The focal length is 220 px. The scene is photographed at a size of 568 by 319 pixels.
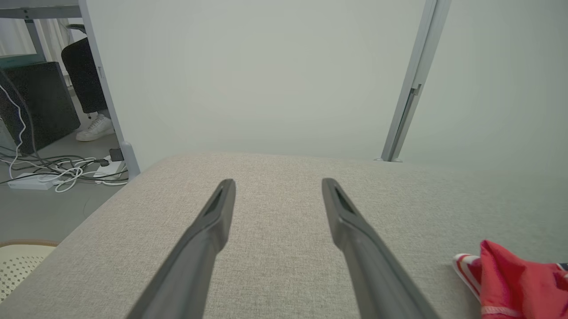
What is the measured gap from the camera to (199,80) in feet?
2.321

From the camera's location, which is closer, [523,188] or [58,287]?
[58,287]

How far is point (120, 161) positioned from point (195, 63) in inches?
33.60

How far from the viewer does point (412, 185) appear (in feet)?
1.295

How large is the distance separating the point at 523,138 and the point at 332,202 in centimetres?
105.5

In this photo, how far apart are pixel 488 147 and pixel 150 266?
1046 mm

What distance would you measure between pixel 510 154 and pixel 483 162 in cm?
9.8

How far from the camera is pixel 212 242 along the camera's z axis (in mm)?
73

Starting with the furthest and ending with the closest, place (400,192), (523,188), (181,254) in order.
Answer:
(523,188), (400,192), (181,254)

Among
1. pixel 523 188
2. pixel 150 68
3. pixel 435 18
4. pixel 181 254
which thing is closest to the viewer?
pixel 181 254

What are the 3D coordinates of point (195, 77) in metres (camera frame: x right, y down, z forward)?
(-0.293, -0.305, 0.703)

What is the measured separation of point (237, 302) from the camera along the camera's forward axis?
204 millimetres

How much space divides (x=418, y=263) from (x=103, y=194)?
124.1cm

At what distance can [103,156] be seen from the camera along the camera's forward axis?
1218mm

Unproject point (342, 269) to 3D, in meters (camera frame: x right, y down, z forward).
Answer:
(0.064, 0.110, 0.237)

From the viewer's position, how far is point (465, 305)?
207 millimetres

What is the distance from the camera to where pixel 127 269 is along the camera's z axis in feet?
0.756

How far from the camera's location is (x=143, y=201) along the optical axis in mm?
338

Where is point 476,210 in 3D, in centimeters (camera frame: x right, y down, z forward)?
(30.4, 6.5, 33.3)

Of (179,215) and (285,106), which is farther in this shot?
(285,106)

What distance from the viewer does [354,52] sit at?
0.642 meters

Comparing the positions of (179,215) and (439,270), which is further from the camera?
(179,215)

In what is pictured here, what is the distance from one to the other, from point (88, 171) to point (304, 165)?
4.108ft
